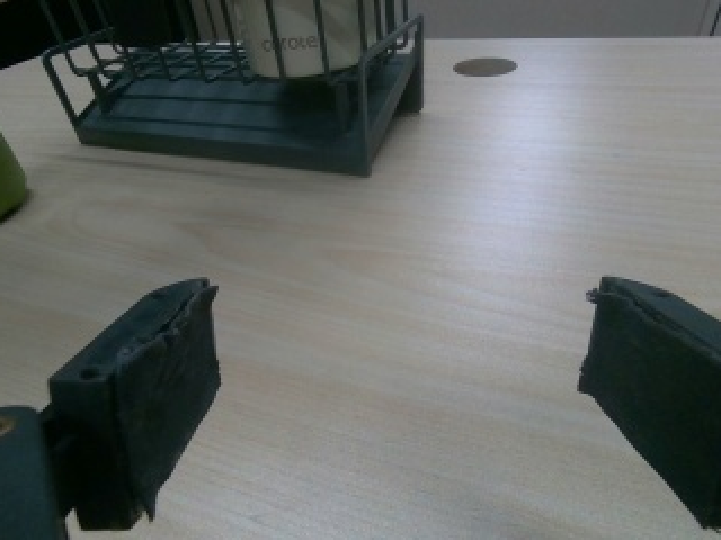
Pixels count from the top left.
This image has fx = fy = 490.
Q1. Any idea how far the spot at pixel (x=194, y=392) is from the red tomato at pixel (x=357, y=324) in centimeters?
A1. no red tomato in this image

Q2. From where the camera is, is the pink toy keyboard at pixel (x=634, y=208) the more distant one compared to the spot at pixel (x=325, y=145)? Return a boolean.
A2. no pink toy keyboard in this image

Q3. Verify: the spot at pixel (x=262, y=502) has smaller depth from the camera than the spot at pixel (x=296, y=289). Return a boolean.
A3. true

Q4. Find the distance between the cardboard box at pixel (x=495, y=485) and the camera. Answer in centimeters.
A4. not in the image

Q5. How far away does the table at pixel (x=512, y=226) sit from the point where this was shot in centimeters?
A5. approx. 23.8 cm

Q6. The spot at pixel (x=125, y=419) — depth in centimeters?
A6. approx. 6.3 cm

